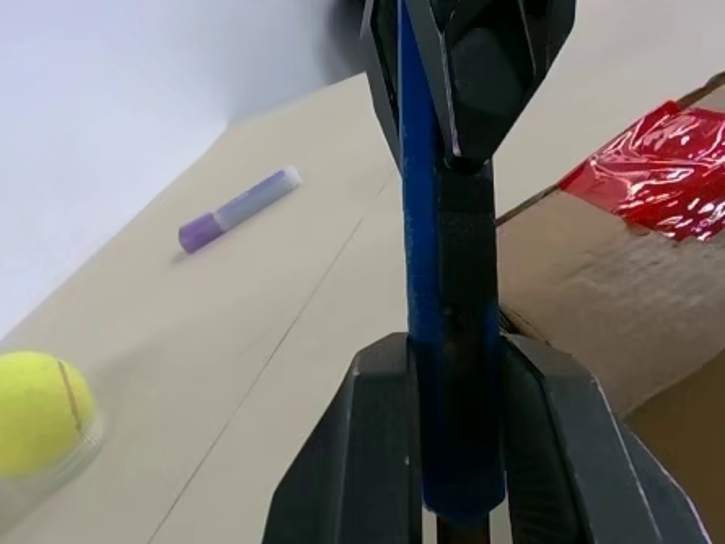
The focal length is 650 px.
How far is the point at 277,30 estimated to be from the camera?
90.2 cm

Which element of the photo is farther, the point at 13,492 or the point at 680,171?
the point at 13,492

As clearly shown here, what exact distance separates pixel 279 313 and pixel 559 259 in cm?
24.9

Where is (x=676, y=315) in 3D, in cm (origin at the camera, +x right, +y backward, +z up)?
(6.4, -12.5, -0.9)

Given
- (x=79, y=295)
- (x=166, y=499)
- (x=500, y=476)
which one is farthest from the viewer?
(x=79, y=295)

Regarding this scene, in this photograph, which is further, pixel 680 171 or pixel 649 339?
pixel 680 171

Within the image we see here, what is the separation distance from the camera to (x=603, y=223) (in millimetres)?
169

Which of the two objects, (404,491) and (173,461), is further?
(173,461)

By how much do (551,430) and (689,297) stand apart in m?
0.08

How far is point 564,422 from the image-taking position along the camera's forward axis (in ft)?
0.22

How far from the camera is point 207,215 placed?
596mm

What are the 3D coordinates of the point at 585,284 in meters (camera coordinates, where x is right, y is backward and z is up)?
(0.054, -0.151, -0.003)

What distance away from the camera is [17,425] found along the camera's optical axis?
318mm

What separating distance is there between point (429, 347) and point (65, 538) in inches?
10.94

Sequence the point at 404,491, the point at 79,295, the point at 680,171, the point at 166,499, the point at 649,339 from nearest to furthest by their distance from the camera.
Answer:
1. the point at 404,491
2. the point at 649,339
3. the point at 680,171
4. the point at 166,499
5. the point at 79,295

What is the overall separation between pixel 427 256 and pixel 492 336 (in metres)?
0.01

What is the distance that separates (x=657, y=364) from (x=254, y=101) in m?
0.81

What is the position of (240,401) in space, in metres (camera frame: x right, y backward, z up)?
(-0.061, -0.328, -0.066)

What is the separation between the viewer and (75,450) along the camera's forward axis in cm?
33.6

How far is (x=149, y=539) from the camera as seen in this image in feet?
0.87

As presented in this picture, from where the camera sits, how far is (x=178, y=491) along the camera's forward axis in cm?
28.6

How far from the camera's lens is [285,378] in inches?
12.73

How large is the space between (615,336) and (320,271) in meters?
0.30
